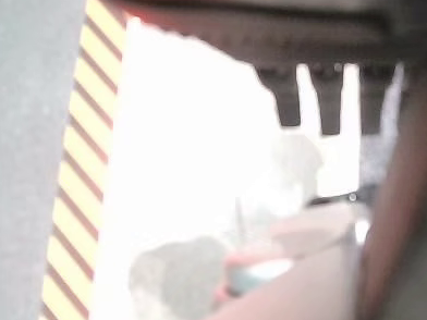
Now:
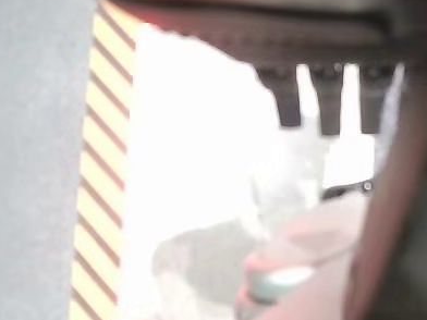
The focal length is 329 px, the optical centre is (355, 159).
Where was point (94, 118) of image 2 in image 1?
[76, 127]
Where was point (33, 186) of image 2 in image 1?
[8, 196]
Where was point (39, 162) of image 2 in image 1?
[16, 171]
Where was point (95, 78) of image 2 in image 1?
[80, 88]
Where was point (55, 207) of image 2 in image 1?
[29, 217]
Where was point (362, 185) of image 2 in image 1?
[347, 197]
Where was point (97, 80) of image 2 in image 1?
[82, 89]
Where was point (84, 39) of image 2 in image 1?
[71, 49]
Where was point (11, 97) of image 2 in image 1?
out of view
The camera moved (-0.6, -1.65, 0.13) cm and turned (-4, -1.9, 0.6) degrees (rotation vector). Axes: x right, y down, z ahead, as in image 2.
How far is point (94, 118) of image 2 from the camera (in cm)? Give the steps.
Same point in image 1: (76, 127)
Lens distortion: small
Corrected for the turn = (76, 127) rotated by (4, 1.9, -0.6) degrees = (91, 108)
Parallax in y = 108 − 118 = -10 px
Pixels from centre = 108 − 159 = -51 px
Depth = (focal length × move down − pixels from centre × move ahead) ÷ parallax = (329 × (-1.65) − (-51) × 0.13) ÷ (-10) = (-542.85 − (-6.63)) ÷ (-10) = -536.22 ÷ (-10) = 53.6 cm
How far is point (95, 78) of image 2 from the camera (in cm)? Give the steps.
Same point in image 1: (80, 88)
Lens distortion: small
Corrected for the turn = (80, 88) rotated by (4, 1.9, -0.6) degrees = (93, 69)
Parallax in y = 69 − 78 = -9 px, too small to triangulate
Depth by eye ≈ 54.0 cm
